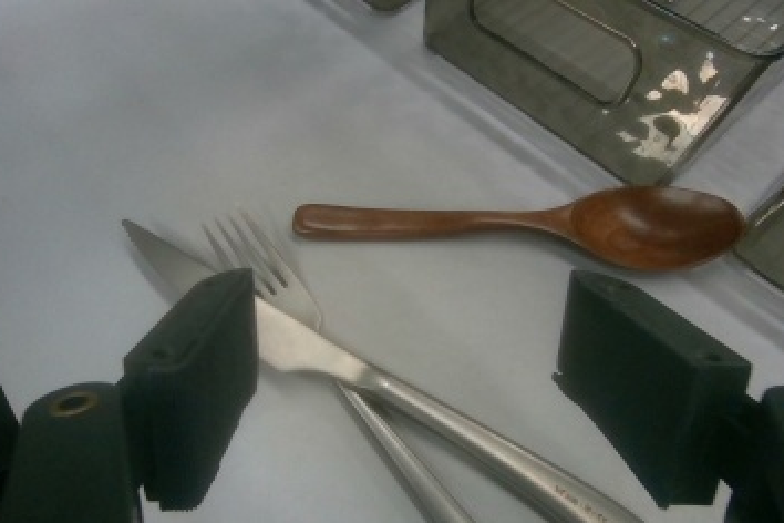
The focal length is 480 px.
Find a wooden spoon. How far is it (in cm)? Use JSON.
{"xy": [528, 222], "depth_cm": 20.2}
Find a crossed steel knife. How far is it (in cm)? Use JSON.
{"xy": [339, 355], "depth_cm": 17.9}
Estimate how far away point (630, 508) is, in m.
0.162
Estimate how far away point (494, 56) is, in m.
0.233
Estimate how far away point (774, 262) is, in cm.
18.7
